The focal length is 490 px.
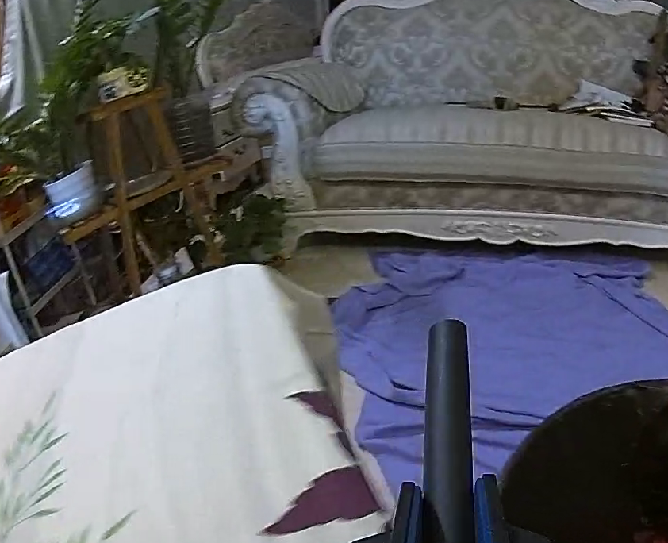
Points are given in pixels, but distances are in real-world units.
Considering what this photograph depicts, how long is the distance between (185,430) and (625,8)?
2.315m

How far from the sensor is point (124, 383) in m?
0.287

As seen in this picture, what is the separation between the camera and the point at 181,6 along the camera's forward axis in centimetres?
126.7

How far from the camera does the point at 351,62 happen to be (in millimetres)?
2109

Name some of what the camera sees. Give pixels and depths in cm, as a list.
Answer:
- black tube (447, 447): 12.1 cm
- table (68, 447): 24.5 cm

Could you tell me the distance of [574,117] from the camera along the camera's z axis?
143.4 cm

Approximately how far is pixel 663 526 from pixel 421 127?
4.659ft

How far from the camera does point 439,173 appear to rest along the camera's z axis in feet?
5.004

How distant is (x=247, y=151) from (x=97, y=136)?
4.887 feet

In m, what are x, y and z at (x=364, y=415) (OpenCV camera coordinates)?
(0.065, 0.324, 1.068)

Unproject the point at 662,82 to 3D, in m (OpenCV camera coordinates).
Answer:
(1.156, -0.800, 1.449)

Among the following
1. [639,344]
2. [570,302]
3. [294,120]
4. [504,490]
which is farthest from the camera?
[294,120]

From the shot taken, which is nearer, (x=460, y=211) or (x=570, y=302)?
(x=570, y=302)

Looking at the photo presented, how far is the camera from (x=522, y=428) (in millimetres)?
939

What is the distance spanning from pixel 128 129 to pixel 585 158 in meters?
1.342

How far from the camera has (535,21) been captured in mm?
1789

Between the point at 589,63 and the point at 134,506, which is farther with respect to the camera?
the point at 589,63

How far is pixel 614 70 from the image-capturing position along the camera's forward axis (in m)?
1.692
